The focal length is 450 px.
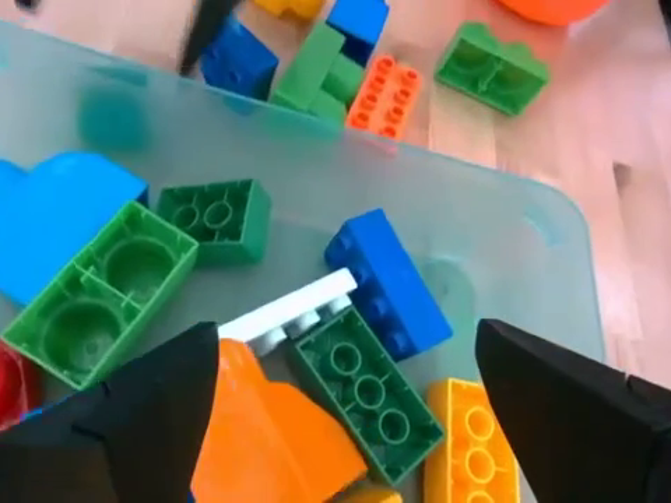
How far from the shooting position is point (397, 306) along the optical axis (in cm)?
19.1

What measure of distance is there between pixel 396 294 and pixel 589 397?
122mm

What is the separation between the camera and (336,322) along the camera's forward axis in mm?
191

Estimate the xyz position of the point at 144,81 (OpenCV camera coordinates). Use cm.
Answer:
(-7.0, -6.3, 16.2)

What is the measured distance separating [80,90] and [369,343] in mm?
152

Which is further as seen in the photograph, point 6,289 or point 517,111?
point 517,111

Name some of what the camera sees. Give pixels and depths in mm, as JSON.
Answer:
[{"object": "orange brick", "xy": [264, 440], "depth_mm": 146}, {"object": "blue brick", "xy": [390, 285], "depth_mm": 194}, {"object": "light green brick", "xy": [104, 292], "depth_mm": 152}, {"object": "white brick", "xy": [288, 310], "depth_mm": 177}, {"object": "dark green brick", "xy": [362, 394], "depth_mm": 187}, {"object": "yellow brick", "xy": [475, 440], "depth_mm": 189}]

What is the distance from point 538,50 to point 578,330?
26.3 centimetres

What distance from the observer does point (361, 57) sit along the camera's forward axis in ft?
0.866

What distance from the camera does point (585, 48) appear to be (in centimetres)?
38.1

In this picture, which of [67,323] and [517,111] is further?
[517,111]

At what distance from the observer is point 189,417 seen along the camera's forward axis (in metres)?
0.084

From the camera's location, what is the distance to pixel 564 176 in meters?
0.307

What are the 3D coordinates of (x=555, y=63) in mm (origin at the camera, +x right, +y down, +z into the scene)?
(168, -144, 359)

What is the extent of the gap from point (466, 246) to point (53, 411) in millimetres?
211

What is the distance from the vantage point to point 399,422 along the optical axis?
0.184 meters

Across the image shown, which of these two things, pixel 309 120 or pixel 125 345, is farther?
pixel 309 120

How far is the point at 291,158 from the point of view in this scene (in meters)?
0.195
